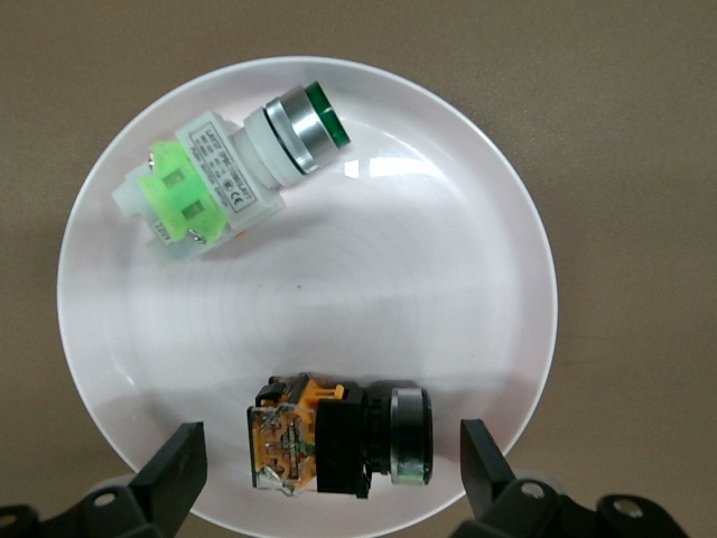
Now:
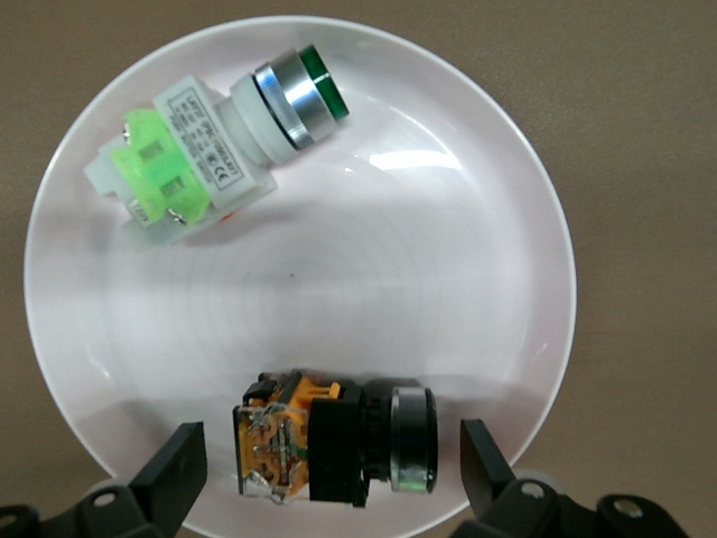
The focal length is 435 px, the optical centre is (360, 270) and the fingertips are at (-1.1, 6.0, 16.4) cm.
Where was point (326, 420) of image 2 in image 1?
[331, 419]
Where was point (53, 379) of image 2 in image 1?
[81, 381]
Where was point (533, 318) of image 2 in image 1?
[520, 323]
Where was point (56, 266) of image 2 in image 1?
[84, 280]
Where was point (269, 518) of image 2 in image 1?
[280, 509]
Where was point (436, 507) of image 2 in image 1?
[433, 497]
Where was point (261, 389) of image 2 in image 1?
[272, 391]
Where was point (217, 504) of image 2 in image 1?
[233, 497]
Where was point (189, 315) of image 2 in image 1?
[205, 324]
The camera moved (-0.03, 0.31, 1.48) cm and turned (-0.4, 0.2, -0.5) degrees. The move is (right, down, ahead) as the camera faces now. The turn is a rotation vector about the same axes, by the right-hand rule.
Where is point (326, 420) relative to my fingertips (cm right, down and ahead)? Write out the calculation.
Same point in image 1: (331, 419)
Lens distortion: small
Without the rotation = (331, 419) rotated by (0.4, -0.2, 0.5) degrees = (328, 415)
Shift in y = 415 − 420 = -5 px, too small to triangulate
Depth ≈ 14.3 cm
Right of the camera = (x − centre x) × depth / focal length = (326 − 360) × 14.3 / 435 = -1.1 cm
Down from the camera = (y − centre y) × depth / focal length = (420 − 270) × 14.3 / 435 = 4.9 cm
From the fingertips = (right, down, depth) − fingertips = (-1.1, 4.9, 14.3) − (-1.1, 6.0, 16.4) = (0.0, -1.1, -2.1) cm
Would the fingertips close on that exact spot? maybe
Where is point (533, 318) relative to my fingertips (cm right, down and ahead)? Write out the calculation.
Same point in image 1: (520, 323)
Lens distortion: small, but the point shifts too little to triangulate reliably
Depth ≈ 15.3 cm
Right of the camera = (x − centre x) × depth / focal length = (533 − 360) × 15.3 / 435 = 6.1 cm
Down from the camera = (y − centre y) × depth / focal length = (318 − 270) × 15.3 / 435 = 1.7 cm
From the fingertips = (right, down, depth) − fingertips = (6.1, 1.7, 15.3) − (-1.1, 6.0, 16.4) = (7.2, -4.3, -1.1) cm
Would the fingertips close on that exact spot? no
